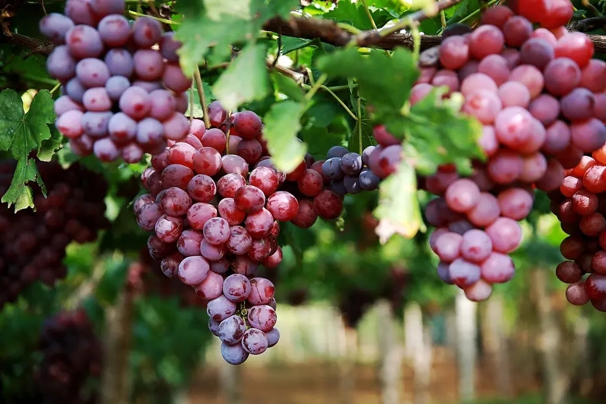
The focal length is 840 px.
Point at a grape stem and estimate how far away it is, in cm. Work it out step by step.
Location: (202, 97)
Opposite edges: (195, 68), (208, 128)
Size in pixels = sqrt((208 - 195)^2 + (128 - 68)^2) = 61 px
Physical size ≈ 4.9 cm
Depth = focal length * physical size / size in pixels = 840 * 4.9 / 61 = 67.5 cm
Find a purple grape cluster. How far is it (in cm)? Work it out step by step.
Location: (349, 171)
Opposite edges: (316, 163), (380, 178)
Size in pixels = sqrt((380 - 316)^2 + (178 - 163)^2) = 66 px
Physical size ≈ 5.4 cm
Depth = focal length * physical size / size in pixels = 840 * 5.4 / 66 = 68.7 cm
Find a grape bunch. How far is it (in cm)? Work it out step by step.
Location: (227, 223)
Opposite edges: (216, 101), (241, 361)
Size in pixels = sqrt((241 - 216)^2 + (361 - 101)^2) = 261 px
Physical size ≈ 20.2 cm
Depth = focal length * physical size / size in pixels = 840 * 20.2 / 261 = 65.0 cm
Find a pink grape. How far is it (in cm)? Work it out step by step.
Location: (462, 195)
Opposite edges: (449, 206), (476, 184)
Size in pixels = sqrt((476 - 449)^2 + (206 - 184)^2) = 35 px
Physical size ≈ 2.3 cm
Depth = focal length * physical size / size in pixels = 840 * 2.3 / 35 = 55.2 cm
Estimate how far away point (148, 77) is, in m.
0.57
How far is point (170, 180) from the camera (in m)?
0.65
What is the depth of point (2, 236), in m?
0.88
